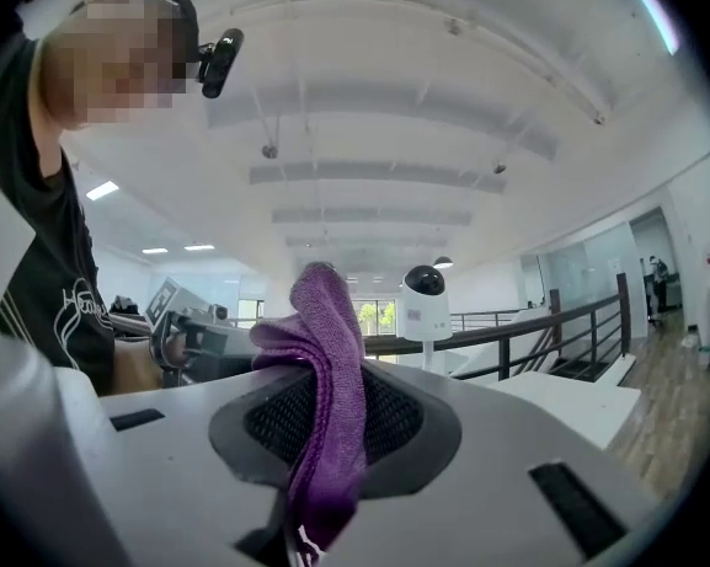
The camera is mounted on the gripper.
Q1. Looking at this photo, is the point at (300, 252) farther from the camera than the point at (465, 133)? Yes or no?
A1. Yes.

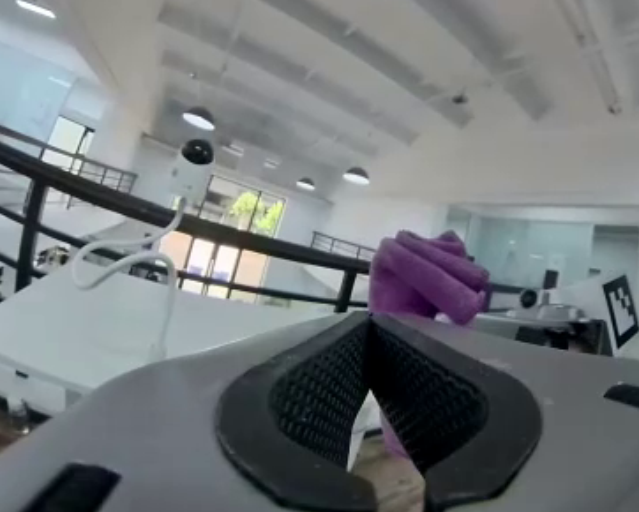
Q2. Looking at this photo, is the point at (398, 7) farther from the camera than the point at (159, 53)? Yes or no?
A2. No.

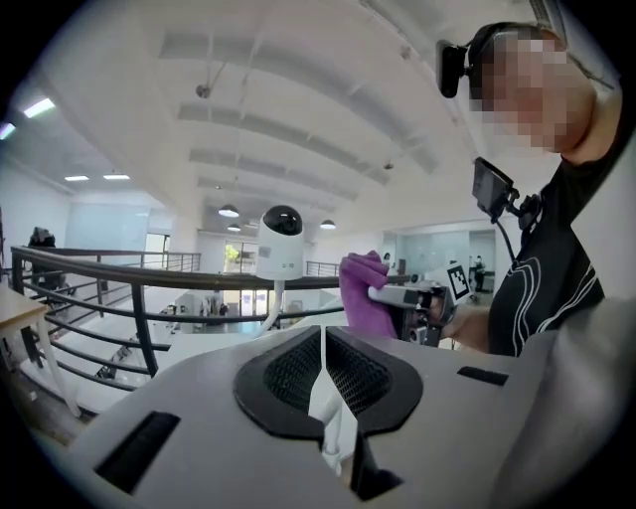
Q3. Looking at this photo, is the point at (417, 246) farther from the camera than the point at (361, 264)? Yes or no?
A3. Yes.

